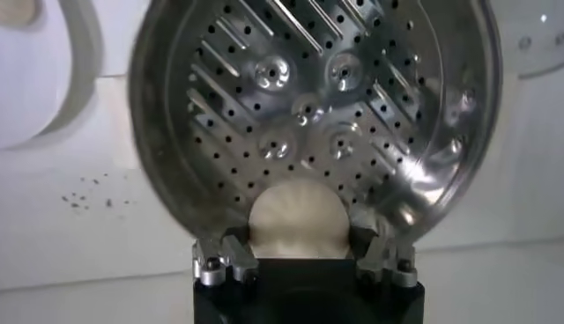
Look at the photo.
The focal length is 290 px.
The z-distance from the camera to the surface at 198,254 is 16.2 cm.
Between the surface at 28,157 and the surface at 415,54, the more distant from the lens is the surface at 28,157.
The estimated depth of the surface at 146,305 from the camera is 47.1 cm.
